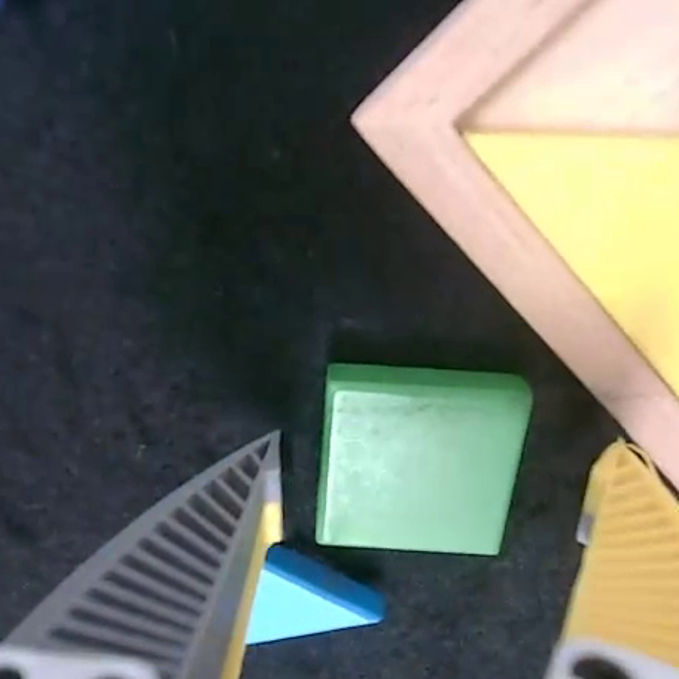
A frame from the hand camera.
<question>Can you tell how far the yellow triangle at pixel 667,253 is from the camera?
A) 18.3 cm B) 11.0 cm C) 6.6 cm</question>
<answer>B</answer>
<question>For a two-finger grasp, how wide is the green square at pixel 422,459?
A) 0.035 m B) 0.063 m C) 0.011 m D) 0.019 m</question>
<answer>A</answer>
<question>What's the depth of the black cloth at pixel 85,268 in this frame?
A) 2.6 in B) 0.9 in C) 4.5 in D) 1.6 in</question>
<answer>C</answer>
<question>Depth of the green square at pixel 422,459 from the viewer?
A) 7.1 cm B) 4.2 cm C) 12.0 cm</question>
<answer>C</answer>
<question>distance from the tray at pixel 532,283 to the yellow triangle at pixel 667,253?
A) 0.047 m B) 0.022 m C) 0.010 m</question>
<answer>B</answer>
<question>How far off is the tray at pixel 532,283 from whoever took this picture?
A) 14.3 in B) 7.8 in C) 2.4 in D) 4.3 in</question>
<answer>D</answer>
